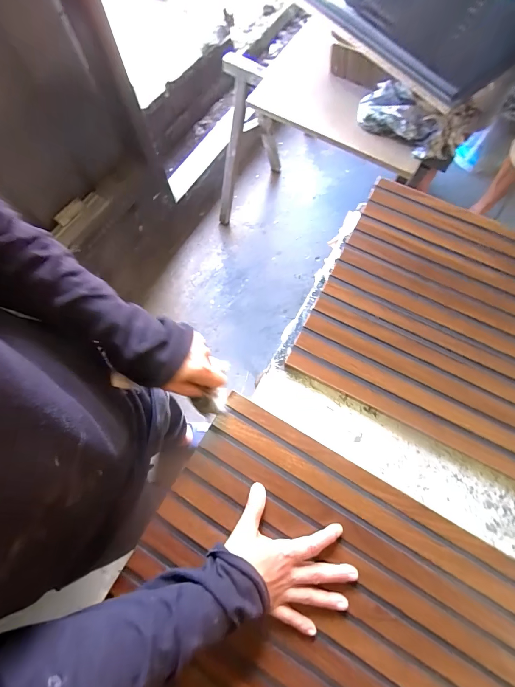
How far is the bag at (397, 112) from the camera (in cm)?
85.1
